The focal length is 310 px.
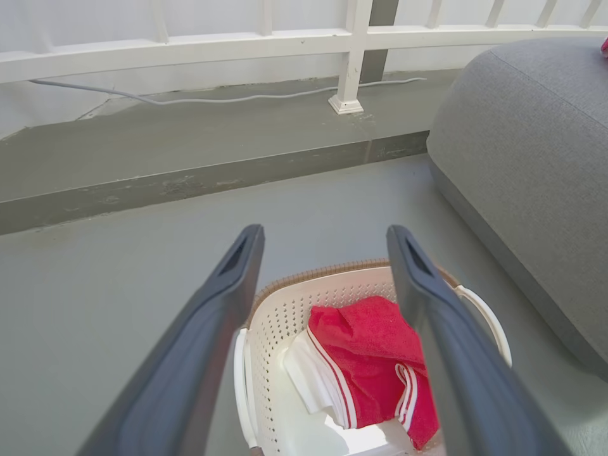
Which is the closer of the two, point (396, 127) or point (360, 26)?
point (360, 26)

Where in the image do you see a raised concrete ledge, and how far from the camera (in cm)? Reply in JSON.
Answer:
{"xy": [163, 145], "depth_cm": 65.6}

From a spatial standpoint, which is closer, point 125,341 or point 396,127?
point 125,341

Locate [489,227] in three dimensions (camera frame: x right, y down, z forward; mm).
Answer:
(323, -1, 526)

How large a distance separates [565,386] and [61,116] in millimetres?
1121

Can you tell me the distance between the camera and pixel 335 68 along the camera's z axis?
0.946 metres

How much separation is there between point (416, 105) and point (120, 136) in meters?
0.740

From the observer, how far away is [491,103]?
0.465 meters

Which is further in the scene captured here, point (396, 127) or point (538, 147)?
point (396, 127)

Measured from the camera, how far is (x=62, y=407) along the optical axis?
41.5 cm

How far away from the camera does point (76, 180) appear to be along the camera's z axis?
22.72 inches

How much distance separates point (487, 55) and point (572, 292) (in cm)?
39.3

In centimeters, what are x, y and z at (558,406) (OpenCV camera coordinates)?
(38.4, 27.1, 44.4)

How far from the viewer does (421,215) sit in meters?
0.670

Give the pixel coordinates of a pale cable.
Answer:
(200,101)

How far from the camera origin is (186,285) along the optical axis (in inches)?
21.11

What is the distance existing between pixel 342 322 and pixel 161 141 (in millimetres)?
535

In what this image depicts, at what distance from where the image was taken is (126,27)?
0.716m

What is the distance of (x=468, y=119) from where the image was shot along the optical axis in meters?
0.511
